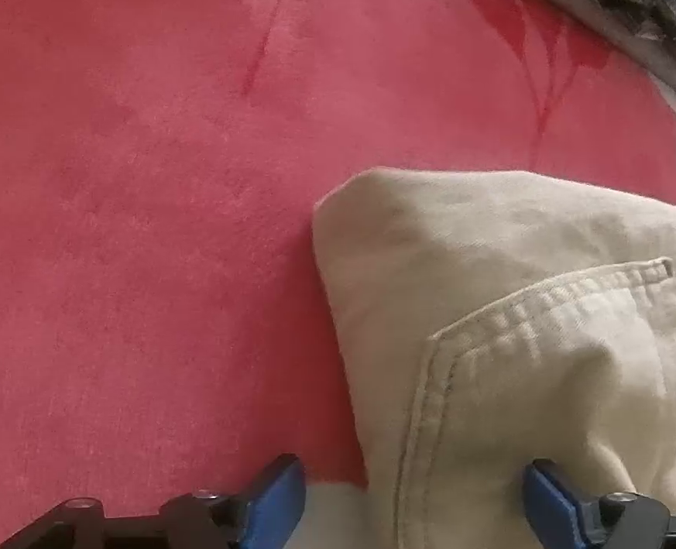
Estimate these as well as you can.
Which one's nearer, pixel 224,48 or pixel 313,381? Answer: Pretty sure it's pixel 313,381.
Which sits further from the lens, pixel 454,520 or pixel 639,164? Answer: Pixel 639,164 is further.
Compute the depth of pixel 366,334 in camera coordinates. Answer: 14.7 centimeters or so.
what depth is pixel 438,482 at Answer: Looks like 13.1 centimeters.
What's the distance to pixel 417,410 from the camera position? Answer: Roughly 13.2 centimeters.
